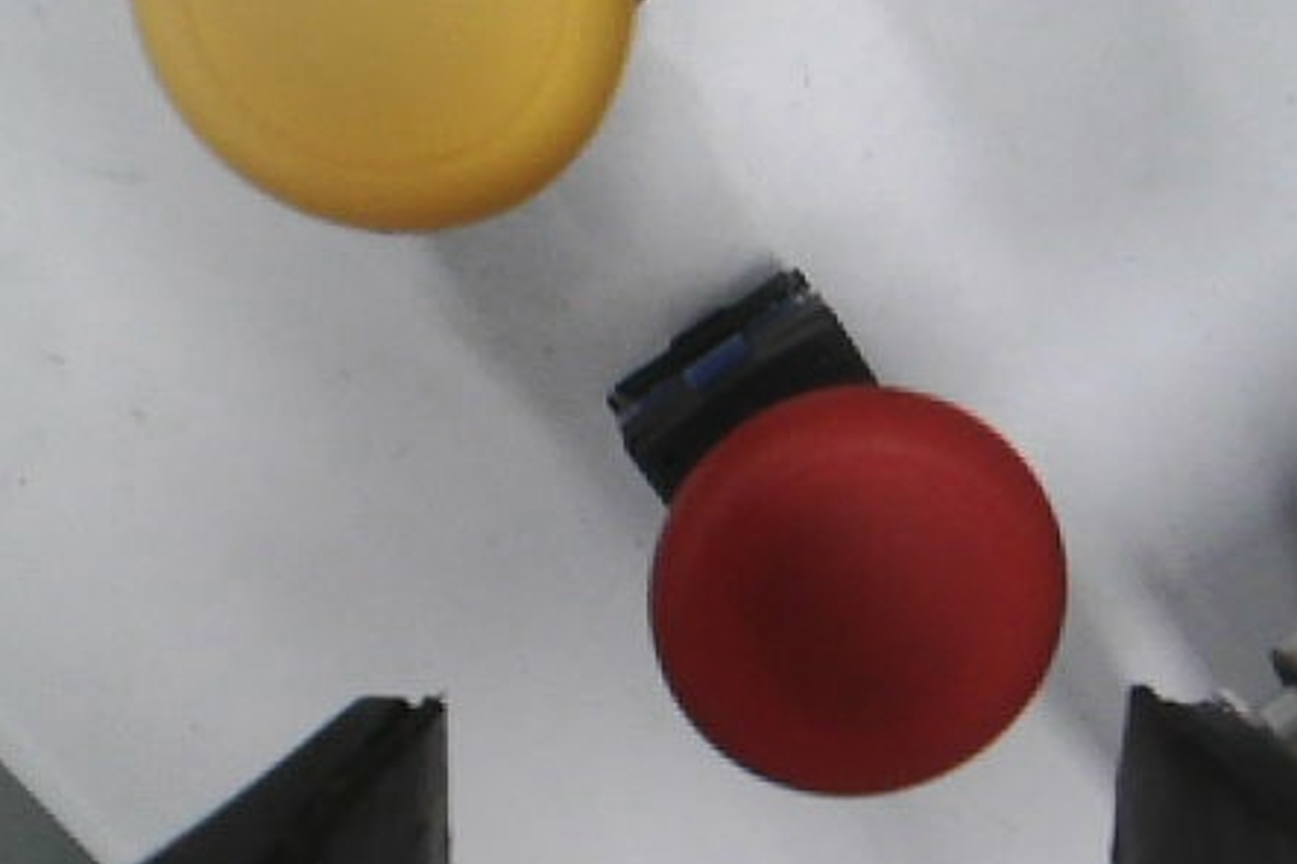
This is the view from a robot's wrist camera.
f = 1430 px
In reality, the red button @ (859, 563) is 3.7 cm wide.
